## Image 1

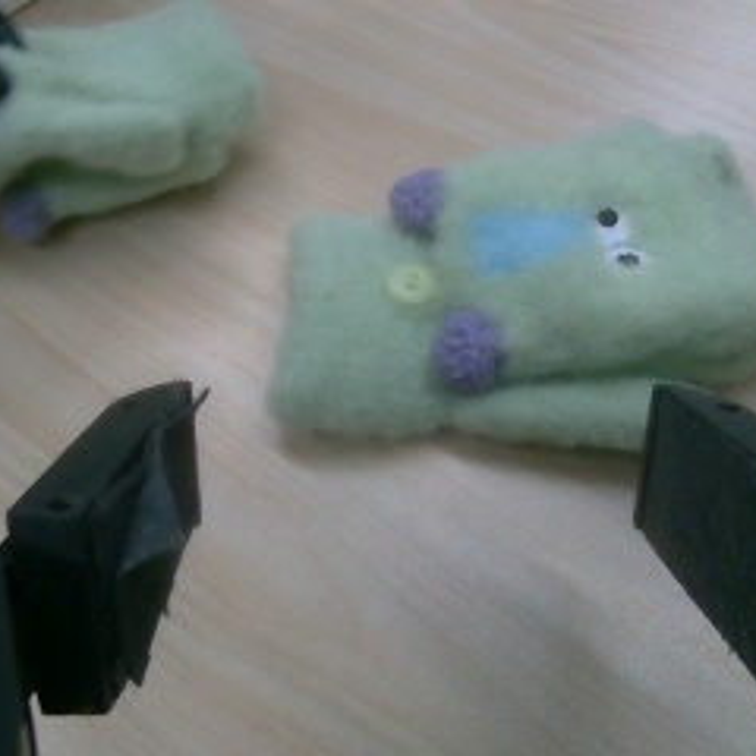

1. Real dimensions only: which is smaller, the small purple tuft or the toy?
small purple tuft
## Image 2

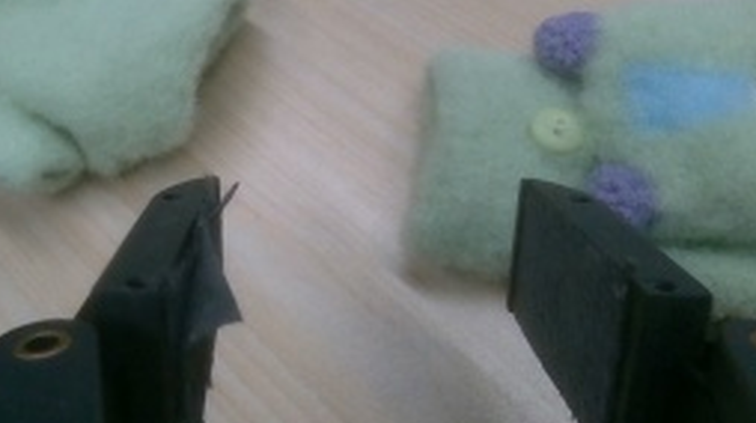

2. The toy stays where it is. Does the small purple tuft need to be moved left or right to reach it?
right
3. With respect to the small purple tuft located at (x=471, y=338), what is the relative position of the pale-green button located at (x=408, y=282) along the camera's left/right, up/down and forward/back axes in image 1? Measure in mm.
12 left, then 13 up, then 14 forward
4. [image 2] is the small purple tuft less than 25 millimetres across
Yes.
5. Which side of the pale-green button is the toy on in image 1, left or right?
right
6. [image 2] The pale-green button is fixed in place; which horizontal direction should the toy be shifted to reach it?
left
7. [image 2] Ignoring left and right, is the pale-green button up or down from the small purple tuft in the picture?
down
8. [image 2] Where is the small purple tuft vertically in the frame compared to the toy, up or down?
up
